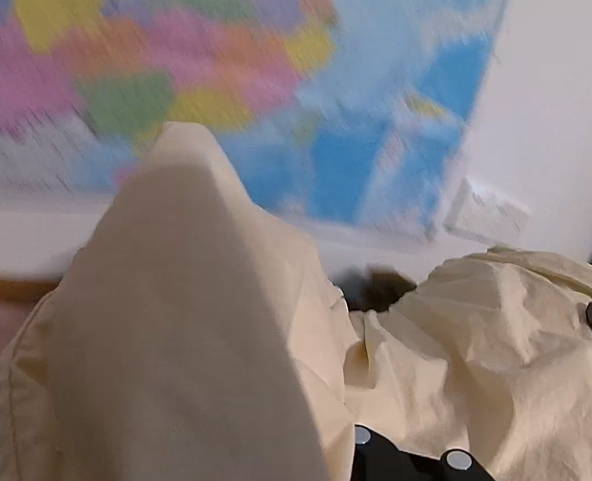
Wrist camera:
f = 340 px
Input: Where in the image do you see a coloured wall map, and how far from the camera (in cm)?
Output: <164, 42>, 25.7 centimetres
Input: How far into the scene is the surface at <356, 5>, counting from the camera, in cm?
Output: 30.2 centimetres
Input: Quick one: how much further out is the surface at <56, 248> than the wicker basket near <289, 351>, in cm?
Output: I don't see a wicker basket.
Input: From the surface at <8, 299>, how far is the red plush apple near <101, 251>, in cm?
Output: I can't tell, because I don't see any red plush apple.
